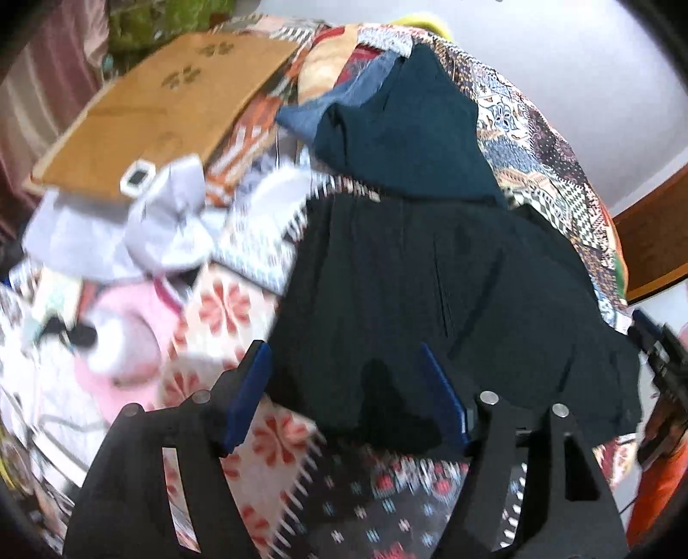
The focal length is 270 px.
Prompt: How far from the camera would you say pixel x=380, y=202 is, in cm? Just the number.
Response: 22.8

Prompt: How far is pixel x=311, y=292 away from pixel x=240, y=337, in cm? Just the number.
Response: 6.4

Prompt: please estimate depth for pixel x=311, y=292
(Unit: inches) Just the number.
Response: 7.5

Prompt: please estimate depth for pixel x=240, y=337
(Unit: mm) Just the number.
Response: 182

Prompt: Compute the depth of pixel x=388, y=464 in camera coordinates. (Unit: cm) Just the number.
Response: 12.8

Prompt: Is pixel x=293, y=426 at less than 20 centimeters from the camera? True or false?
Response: true

